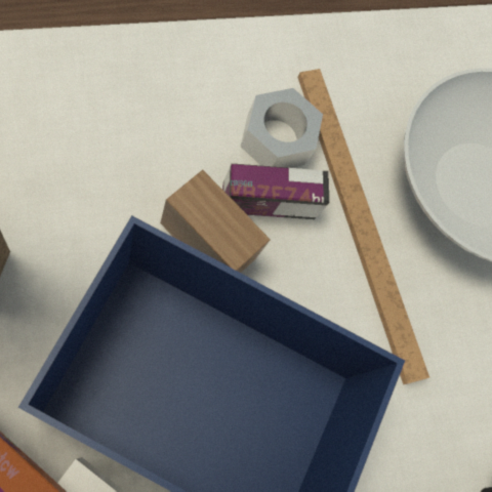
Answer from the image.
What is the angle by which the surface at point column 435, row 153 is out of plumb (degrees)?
58°
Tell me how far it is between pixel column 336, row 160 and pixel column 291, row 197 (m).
0.05 m
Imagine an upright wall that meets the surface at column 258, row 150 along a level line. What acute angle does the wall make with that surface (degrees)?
0°
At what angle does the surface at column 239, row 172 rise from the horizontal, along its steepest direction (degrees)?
0°
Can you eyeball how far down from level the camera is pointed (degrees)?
68°
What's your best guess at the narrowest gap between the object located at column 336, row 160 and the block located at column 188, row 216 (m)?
0.06 m
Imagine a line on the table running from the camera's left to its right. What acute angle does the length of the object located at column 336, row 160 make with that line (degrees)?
74°
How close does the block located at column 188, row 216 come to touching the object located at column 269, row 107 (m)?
0.04 m
